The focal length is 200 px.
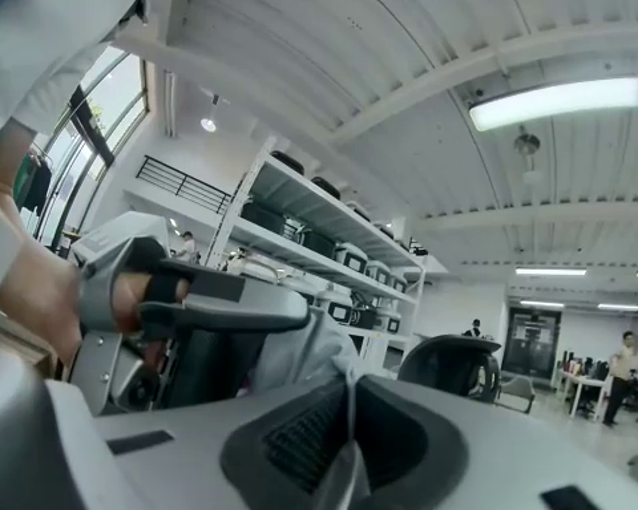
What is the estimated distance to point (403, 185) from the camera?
247.1 centimetres

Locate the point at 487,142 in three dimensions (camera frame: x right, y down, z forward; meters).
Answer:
(1.496, -1.095, 1.351)

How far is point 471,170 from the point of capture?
68.46 inches

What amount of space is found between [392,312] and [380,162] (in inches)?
69.28

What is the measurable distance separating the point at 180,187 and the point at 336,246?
22.372ft

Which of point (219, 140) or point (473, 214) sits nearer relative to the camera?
point (473, 214)

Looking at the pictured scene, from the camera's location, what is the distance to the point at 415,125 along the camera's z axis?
1583mm

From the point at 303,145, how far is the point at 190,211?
19.291 feet

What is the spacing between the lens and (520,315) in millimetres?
3775

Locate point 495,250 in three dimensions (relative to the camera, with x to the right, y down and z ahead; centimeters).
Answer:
(319.1, -14.9, 283.8)

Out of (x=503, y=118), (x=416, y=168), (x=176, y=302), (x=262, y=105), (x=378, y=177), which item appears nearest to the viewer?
(x=176, y=302)

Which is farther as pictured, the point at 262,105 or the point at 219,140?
the point at 219,140

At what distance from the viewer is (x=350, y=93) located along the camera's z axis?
1.548 m

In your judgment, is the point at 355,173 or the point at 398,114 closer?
the point at 398,114

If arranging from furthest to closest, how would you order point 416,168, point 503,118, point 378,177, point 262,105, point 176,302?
point 378,177 > point 416,168 > point 262,105 > point 503,118 > point 176,302

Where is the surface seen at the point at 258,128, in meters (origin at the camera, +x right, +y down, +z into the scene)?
(-1.823, -3.649, 5.376)

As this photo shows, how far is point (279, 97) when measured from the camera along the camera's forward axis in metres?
1.778

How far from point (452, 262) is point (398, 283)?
270.7cm

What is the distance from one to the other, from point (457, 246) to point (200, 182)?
24.324 feet

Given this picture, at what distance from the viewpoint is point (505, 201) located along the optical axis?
1.829 m

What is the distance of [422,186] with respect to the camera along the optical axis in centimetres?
234.0

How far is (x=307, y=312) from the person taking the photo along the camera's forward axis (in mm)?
138

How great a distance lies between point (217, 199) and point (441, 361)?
7.631 metres
